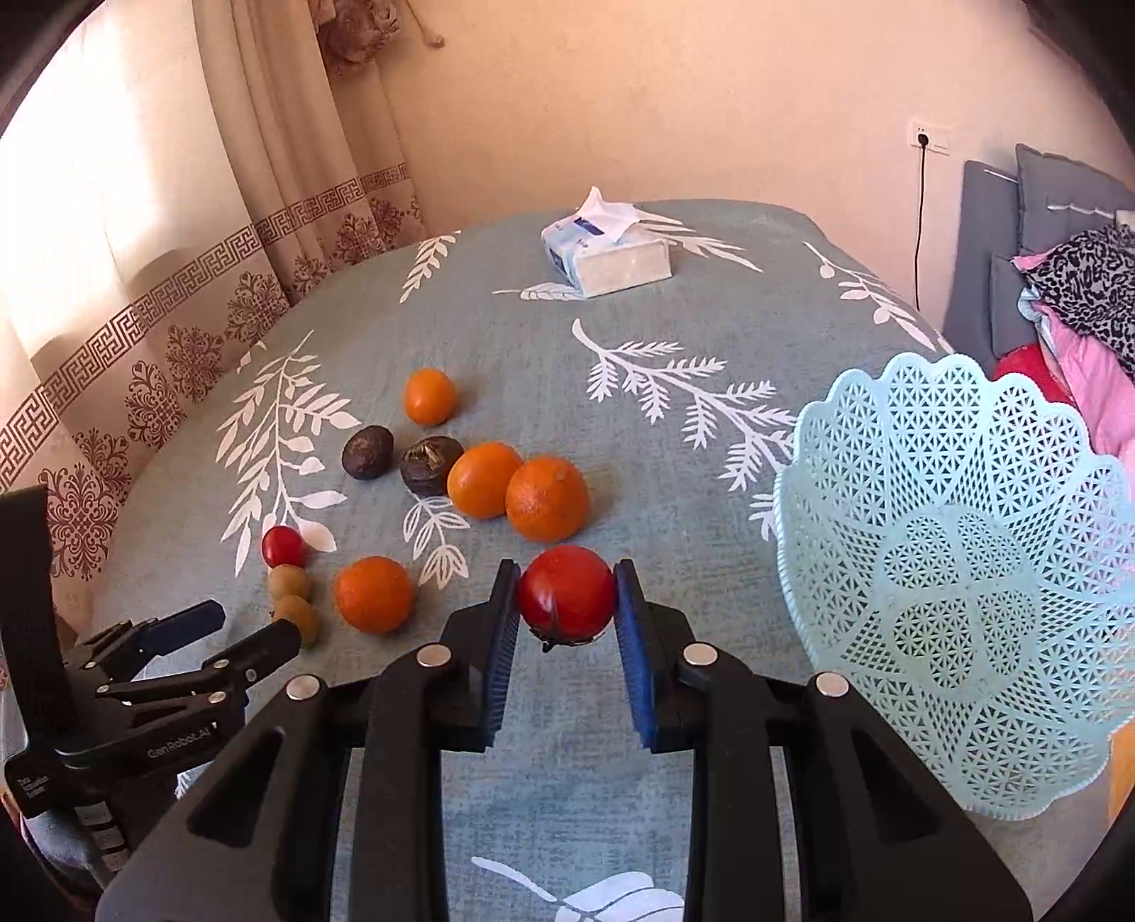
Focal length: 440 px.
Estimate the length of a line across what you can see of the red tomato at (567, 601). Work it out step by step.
Real size ≈ 2.7 cm
Endpoints: (558, 545), (574, 645)
Size in the image = √((574 − 558)² + (645 − 545)²) = 101 px
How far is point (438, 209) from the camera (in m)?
1.06
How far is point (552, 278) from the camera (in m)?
0.43
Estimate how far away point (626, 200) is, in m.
1.01
